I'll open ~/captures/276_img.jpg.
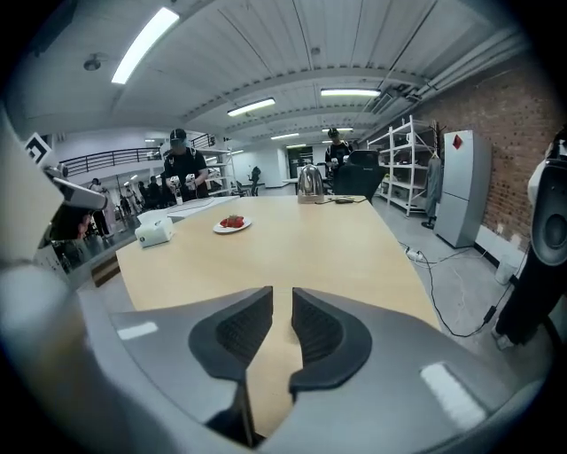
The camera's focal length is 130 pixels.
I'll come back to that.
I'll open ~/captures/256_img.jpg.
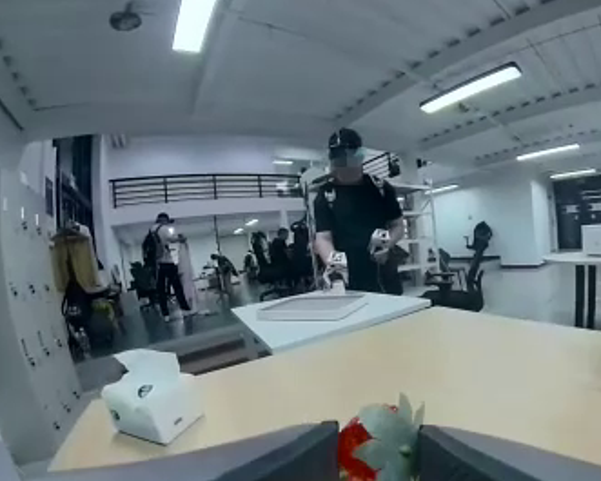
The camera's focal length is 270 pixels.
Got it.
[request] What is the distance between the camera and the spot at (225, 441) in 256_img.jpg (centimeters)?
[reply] 32.1
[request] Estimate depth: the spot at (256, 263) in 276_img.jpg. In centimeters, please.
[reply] 28.2
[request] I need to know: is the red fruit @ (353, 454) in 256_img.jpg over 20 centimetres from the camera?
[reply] no
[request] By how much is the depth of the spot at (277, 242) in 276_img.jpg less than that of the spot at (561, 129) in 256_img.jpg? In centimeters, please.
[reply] 276.4
